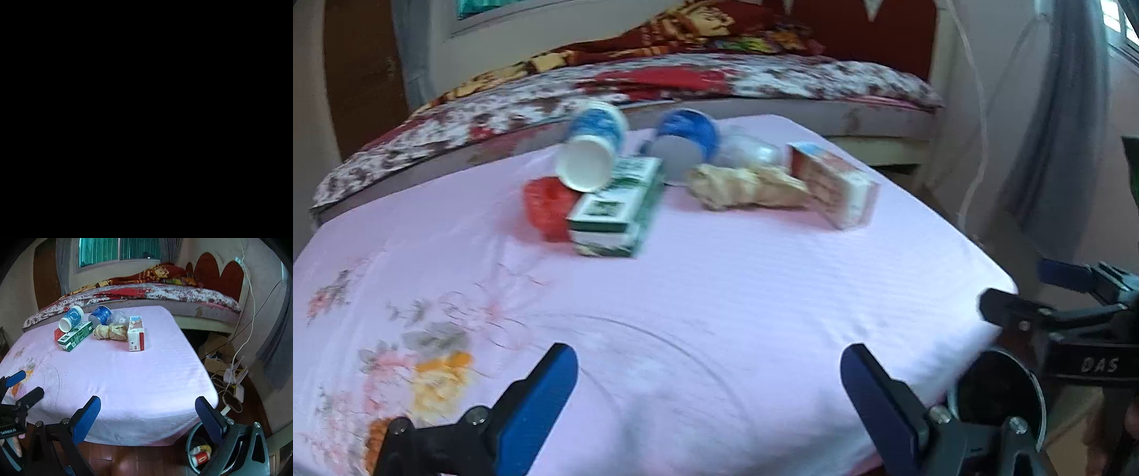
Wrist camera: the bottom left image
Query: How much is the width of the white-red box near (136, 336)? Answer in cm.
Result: 3.7 cm or so.
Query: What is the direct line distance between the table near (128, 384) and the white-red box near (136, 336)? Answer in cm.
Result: Estimated: 10.5 cm.
